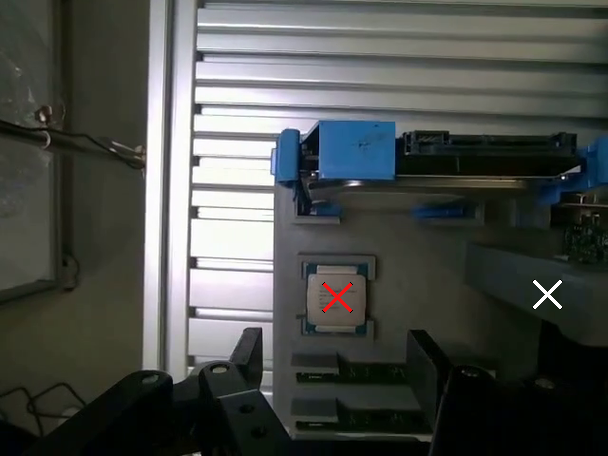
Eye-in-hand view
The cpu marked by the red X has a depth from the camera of 26.9 centimeters.
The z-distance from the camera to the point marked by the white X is 16.9 centimeters.
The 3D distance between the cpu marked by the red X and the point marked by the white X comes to 13.4 centimeters.
